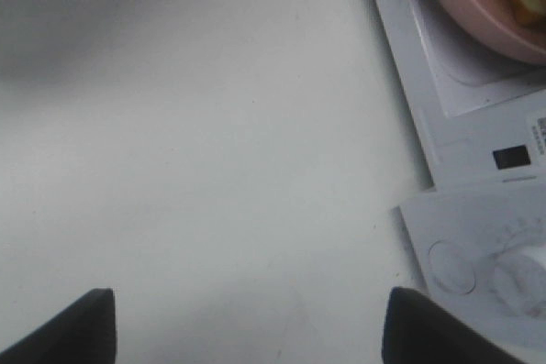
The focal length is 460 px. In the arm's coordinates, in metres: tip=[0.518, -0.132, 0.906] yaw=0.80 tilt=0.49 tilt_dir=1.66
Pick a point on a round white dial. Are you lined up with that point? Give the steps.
Round white dial: pixel (528, 276)
Where the gripper would land: (154, 255)
Offset right in the picture ≈ 0.160 m
Offset up in the picture ≈ -0.002 m
Picture right, in the arm's axes = (cos(yaw), sin(yaw)) = (cos(0.80), sin(0.80)) = (0.697, 0.717)
Picture up, in the arm's axes = (-sin(yaw), cos(yaw)) = (-0.717, 0.697)
Move = offset right × picture right + offset up × picture up = 0.160 × (0.697, 0.717) + (-0.002) × (-0.717, 0.697) = (0.113, 0.113) m
Goal = tip + move = (0.518, -0.132) + (0.113, 0.113) = (0.631, -0.019) m
Distance to move = √(0.113² + 0.113²) = 0.160 m
Lined up (within 0.02 m)? 0.160 ≥ 0.02, so no
